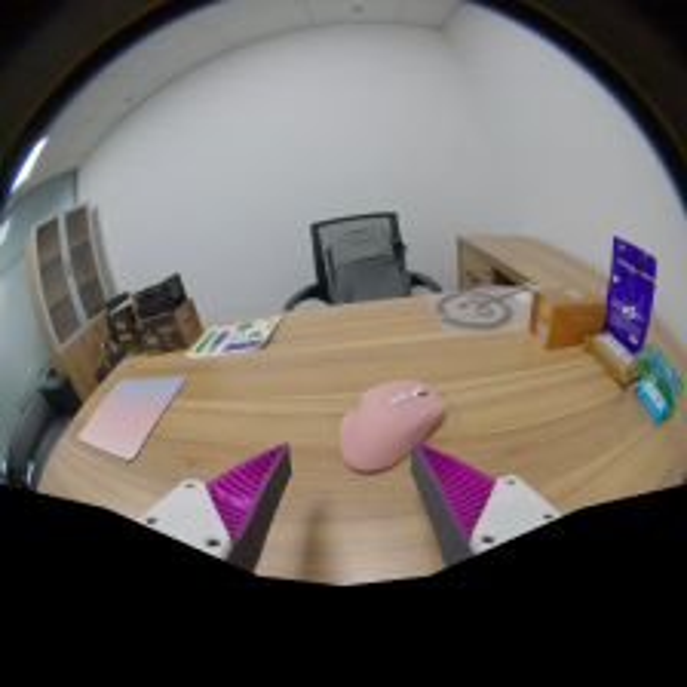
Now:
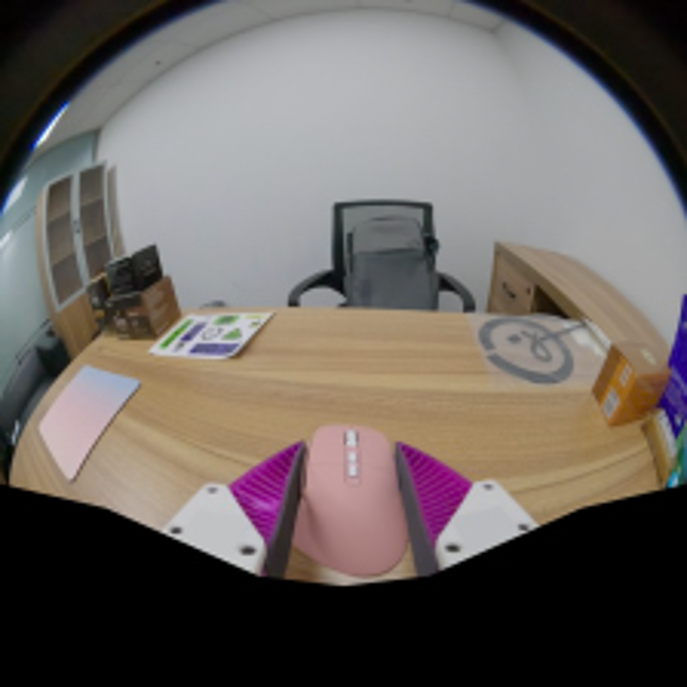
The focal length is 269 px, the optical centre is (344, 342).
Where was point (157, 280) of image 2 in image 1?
[183, 301]
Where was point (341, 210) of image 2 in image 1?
[318, 229]
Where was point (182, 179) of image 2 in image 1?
[166, 215]
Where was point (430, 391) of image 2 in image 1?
[402, 343]
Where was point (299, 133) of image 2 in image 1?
[270, 162]
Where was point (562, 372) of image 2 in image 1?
[502, 321]
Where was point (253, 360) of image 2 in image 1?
[276, 346]
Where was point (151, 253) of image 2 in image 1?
[176, 279]
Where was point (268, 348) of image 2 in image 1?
[285, 338]
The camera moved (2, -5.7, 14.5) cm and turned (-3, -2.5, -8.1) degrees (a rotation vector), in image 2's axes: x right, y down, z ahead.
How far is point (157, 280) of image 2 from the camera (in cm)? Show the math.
Match in image 1: (183, 301)
Lens distortion: too large to triangulate
Depth by eye: about 41.1 cm
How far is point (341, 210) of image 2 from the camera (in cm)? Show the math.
Match in image 1: (318, 229)
Lens distortion: too large to triangulate
Depth by eye: about 103.9 cm
